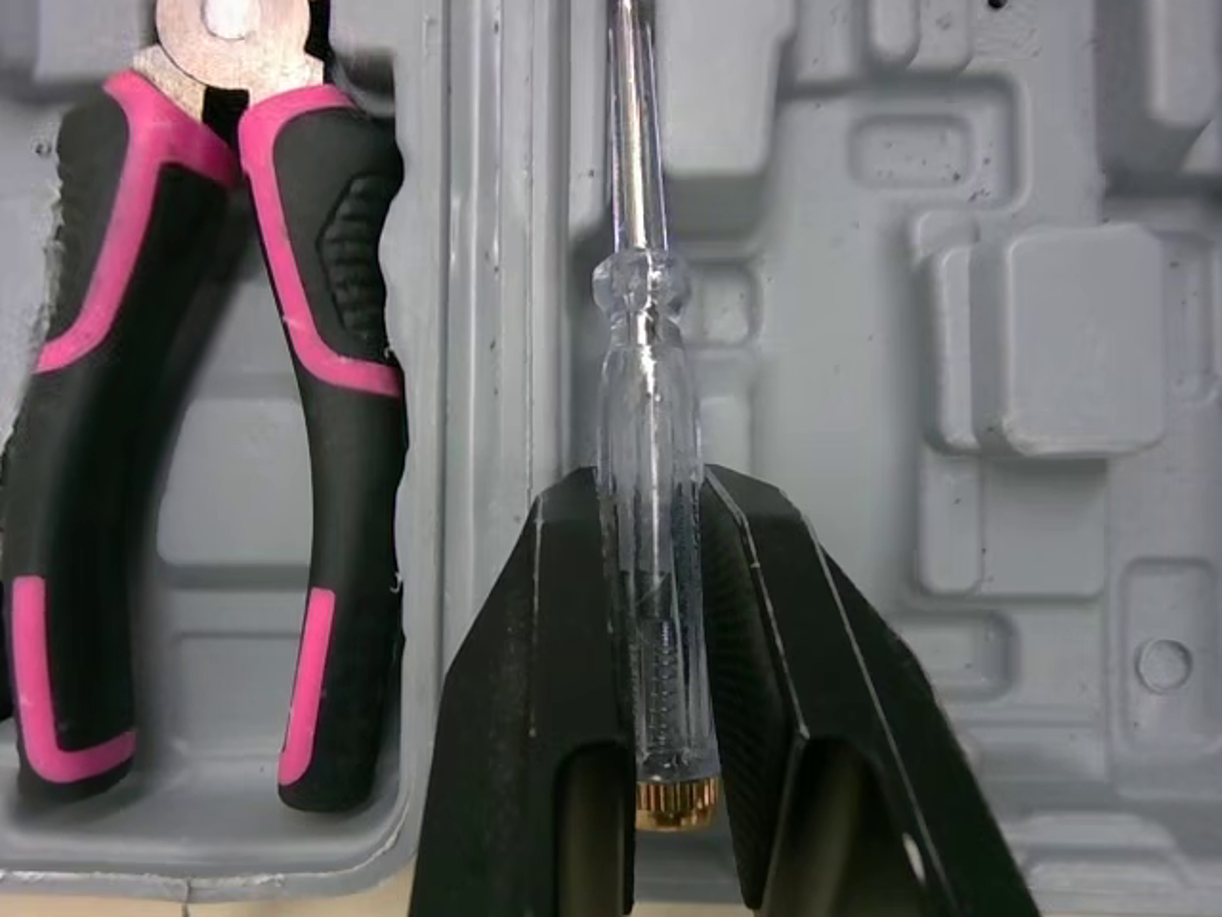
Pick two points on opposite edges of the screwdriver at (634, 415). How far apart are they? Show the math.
True size ≈ 1.3 cm
Opposite edges: (600, 418), (697, 412)
Apparent size = √((697 - 600)² + (418 - 412)²) = 97 px
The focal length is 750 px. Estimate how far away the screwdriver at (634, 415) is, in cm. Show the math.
Distance from the camera = focal length × true size / apparent size = 750 × 1.3 / 97 = 10.1 cm
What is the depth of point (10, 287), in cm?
11.2
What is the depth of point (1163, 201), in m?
0.111
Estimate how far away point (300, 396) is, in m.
0.103
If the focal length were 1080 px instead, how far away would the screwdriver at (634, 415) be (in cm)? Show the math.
Distance from the camera = focal length × true size / apparent size = 1080 × 1.3 / 97 = 14.5 cm
